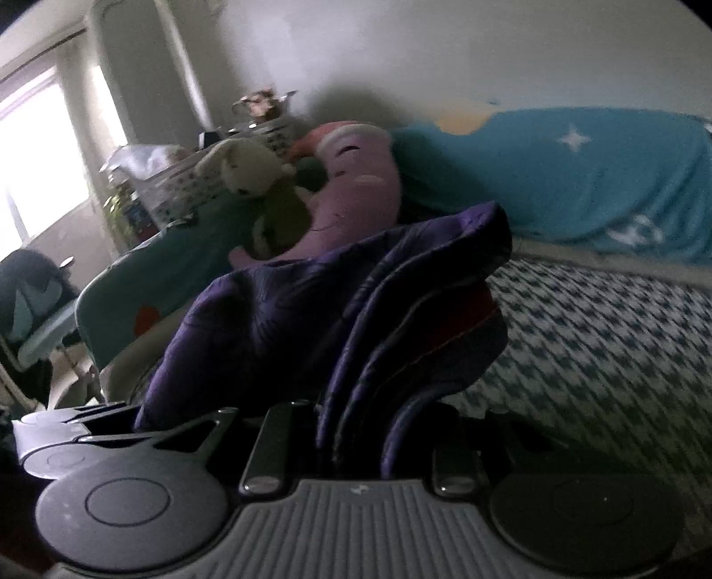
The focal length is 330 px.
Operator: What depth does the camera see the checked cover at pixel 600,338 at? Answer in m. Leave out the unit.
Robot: 0.227
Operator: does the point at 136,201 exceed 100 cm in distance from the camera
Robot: No.
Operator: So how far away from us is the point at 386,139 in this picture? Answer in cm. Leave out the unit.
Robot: 49.2
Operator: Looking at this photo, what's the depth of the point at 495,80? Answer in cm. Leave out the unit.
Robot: 38.9
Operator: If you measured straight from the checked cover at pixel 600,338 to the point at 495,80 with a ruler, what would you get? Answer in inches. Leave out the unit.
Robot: 16.1
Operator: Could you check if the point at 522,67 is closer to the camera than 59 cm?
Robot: Yes.
